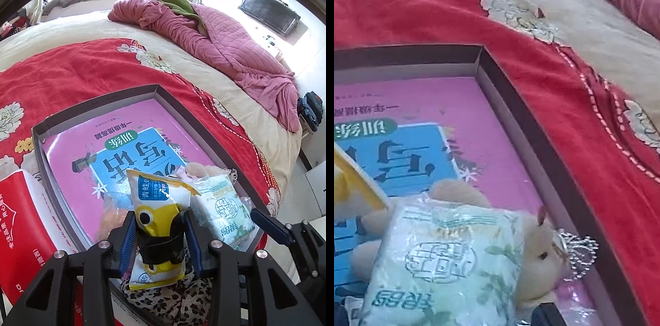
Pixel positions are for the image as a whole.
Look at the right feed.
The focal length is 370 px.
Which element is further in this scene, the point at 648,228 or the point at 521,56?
the point at 521,56

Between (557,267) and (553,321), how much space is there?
0.207 ft

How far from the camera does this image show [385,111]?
268mm

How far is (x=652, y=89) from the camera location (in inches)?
16.03

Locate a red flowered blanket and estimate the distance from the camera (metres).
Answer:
(343, 1), 0.417 metres

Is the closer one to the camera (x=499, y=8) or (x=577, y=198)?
(x=577, y=198)

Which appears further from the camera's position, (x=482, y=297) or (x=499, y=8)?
(x=499, y=8)

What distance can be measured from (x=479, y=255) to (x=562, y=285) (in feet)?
0.29

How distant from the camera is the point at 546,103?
0.32 meters

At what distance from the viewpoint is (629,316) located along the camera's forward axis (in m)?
0.17

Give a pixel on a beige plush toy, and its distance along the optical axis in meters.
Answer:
[541, 259], 0.160 meters

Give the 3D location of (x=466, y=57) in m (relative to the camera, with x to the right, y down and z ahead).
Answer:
(-0.024, -0.093, 0.316)

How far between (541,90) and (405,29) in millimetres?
160

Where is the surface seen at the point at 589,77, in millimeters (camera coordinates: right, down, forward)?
(101, -94, 386)

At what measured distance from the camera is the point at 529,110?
256 millimetres

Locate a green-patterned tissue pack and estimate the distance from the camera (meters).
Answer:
(445, 288), 0.111 meters

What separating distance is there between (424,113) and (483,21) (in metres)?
0.17

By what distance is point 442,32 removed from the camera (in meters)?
0.37

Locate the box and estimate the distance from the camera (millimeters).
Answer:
(355, 58), 281 millimeters

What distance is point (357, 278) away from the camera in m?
0.17

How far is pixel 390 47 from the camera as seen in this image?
287mm
